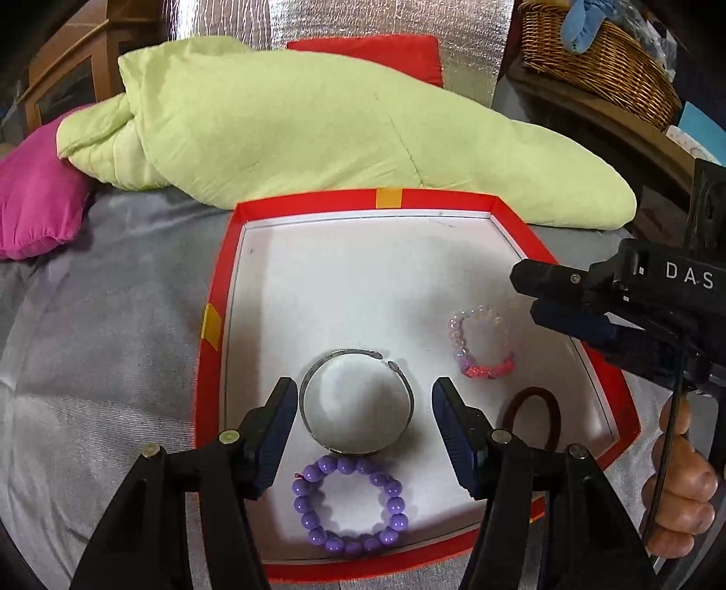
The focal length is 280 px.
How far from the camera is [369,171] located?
0.813 ft

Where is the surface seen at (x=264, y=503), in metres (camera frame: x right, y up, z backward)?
(-0.051, -0.099, -0.112)

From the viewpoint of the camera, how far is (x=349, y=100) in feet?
0.67

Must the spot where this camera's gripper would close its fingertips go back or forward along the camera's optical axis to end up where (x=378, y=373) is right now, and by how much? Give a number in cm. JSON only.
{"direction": "forward", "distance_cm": 2.9}

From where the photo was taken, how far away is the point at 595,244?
29.5 centimetres

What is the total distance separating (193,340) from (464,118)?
33.0 centimetres

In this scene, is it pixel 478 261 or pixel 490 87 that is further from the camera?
pixel 490 87

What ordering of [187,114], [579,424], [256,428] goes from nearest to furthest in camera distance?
[256,428], [579,424], [187,114]

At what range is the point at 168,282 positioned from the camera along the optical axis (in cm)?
19.8

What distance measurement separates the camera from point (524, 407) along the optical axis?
0.14 metres

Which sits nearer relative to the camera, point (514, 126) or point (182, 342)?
point (182, 342)

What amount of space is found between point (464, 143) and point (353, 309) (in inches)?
8.51

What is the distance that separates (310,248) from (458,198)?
0.16 metres

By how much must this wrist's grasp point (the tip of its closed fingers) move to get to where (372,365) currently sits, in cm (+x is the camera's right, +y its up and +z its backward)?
(0.6, 0.3, -3.2)

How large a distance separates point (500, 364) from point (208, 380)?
0.18 meters

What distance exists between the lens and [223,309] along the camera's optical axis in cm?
17.0

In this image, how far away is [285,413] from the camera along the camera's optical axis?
0.10 meters

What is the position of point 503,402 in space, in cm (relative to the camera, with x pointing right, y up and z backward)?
(8.6, -5.6, -14.8)

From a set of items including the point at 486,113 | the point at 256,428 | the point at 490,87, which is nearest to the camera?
the point at 256,428

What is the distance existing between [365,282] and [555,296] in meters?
0.13

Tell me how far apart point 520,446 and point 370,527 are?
0.09 meters

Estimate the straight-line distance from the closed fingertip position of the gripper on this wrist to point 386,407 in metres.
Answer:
0.03

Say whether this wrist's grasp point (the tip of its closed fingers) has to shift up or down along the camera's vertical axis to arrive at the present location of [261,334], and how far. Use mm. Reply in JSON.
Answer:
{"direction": "up", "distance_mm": 20}

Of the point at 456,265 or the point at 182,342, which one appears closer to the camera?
the point at 182,342

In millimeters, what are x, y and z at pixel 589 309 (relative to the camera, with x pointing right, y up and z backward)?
(98, 1, -92)

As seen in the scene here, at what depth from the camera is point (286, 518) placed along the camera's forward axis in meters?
0.11

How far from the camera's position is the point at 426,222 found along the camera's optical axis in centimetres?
25.4
